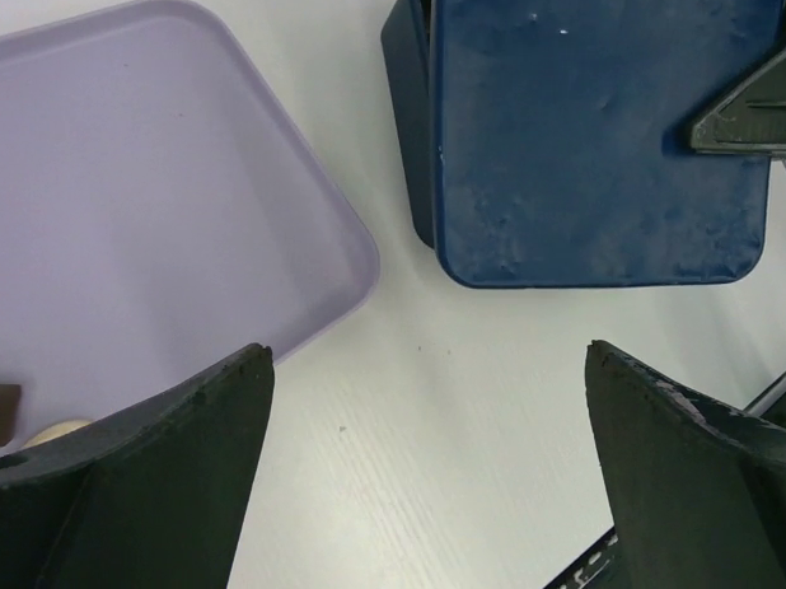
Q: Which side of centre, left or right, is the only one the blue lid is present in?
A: right
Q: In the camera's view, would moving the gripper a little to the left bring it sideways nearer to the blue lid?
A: no
